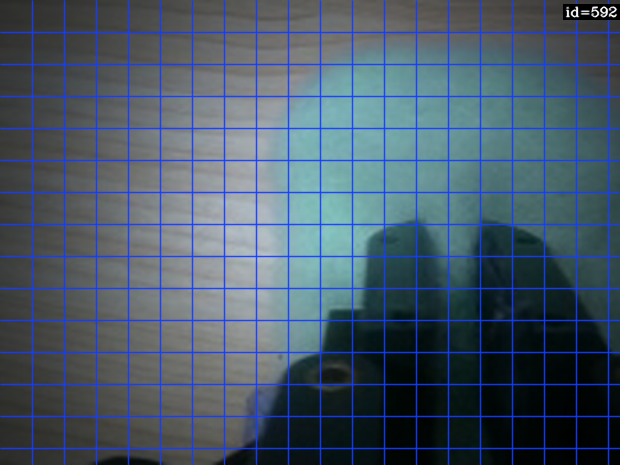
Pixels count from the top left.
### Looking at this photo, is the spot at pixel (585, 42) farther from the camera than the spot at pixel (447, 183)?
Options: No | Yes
Yes

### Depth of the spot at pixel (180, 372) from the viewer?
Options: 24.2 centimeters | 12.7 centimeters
12.7 centimeters

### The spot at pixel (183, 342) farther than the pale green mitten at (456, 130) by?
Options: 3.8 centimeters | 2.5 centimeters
3.8 centimeters

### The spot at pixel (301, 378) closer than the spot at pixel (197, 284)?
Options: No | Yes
Yes

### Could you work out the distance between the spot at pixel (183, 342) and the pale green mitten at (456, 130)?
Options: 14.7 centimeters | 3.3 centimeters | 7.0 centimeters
7.0 centimeters

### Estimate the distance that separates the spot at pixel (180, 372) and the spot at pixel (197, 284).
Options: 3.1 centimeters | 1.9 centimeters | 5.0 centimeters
1.9 centimeters

